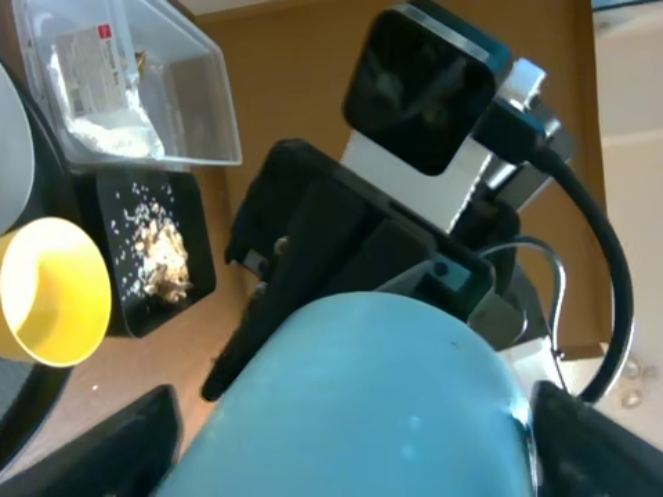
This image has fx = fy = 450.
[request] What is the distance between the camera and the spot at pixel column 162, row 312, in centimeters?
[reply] It's roughly 59.1 cm from the lens.
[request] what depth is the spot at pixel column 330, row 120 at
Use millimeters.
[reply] It's 954 mm away.
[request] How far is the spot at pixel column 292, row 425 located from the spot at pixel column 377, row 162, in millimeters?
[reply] Close to 114 mm.
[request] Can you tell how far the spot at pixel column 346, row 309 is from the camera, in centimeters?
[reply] It's about 10.6 cm away.
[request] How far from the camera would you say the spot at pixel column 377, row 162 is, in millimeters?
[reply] 168 mm, roughly.
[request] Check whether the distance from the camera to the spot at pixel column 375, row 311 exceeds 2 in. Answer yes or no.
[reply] Yes.
